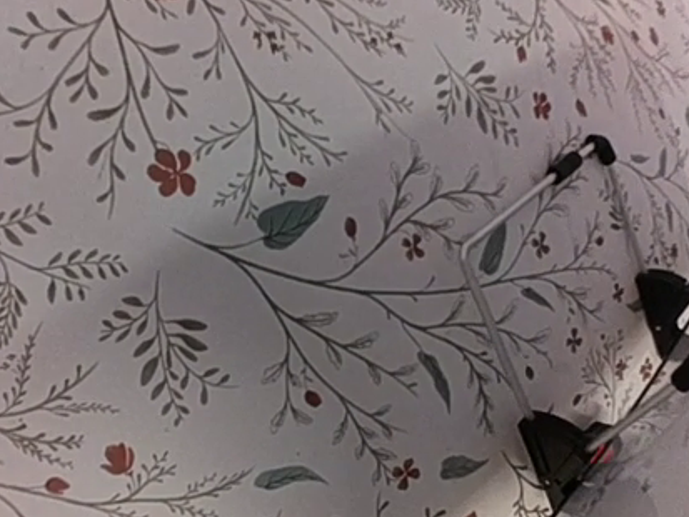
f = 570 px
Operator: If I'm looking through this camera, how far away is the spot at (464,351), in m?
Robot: 0.265 metres
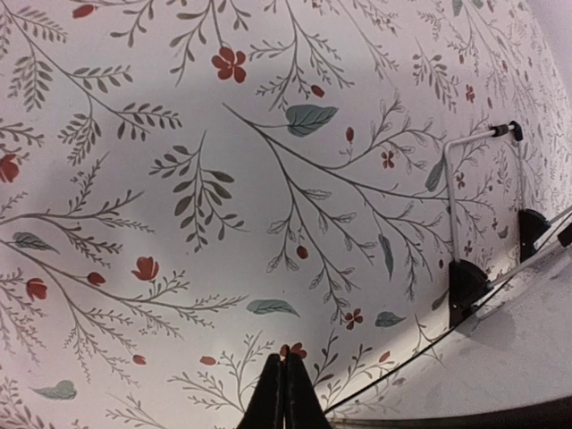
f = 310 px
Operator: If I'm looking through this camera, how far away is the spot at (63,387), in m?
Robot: 0.112 metres
